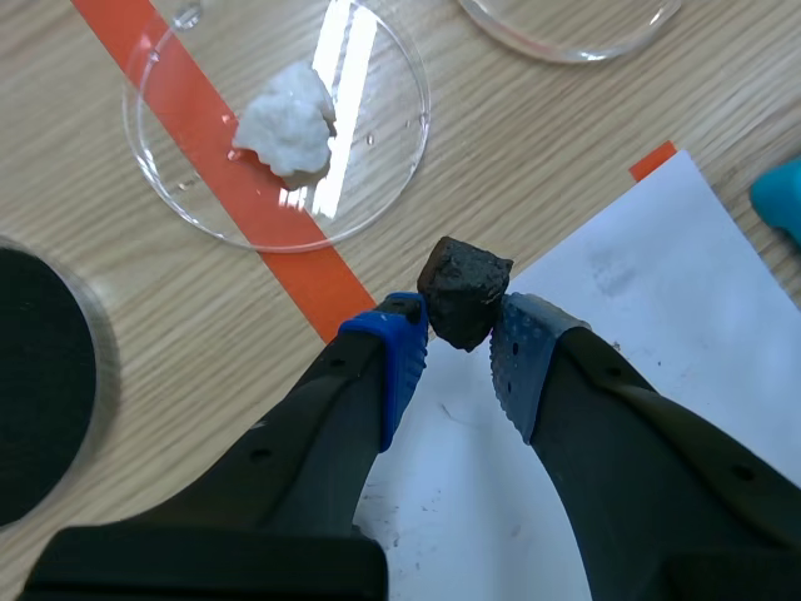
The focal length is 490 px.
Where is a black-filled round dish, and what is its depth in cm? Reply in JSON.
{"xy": [36, 374], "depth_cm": 14.0}
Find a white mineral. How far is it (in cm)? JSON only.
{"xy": [289, 123], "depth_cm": 14.2}
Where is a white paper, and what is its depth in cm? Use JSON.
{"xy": [651, 327], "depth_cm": 16.1}
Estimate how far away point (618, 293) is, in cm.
16.1
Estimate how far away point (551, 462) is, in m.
0.117
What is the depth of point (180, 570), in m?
0.049
